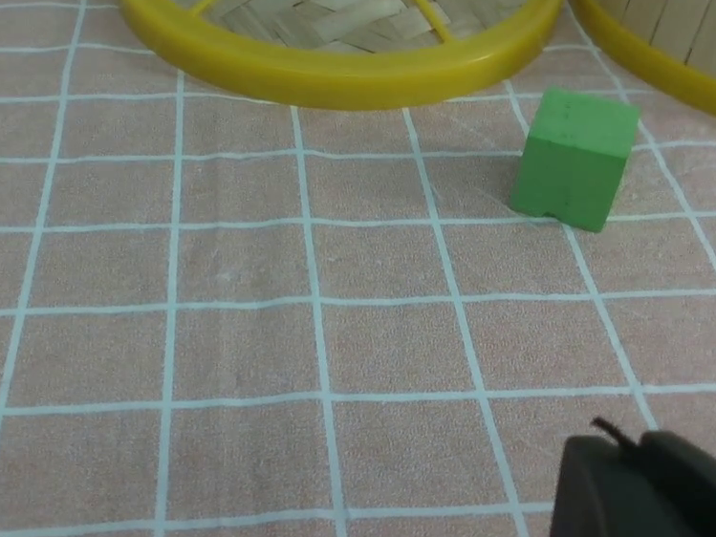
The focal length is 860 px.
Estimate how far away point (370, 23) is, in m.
0.368
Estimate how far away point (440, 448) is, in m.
0.244
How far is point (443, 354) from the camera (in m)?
0.268
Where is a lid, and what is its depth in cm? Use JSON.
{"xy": [338, 70], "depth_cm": 35.2}
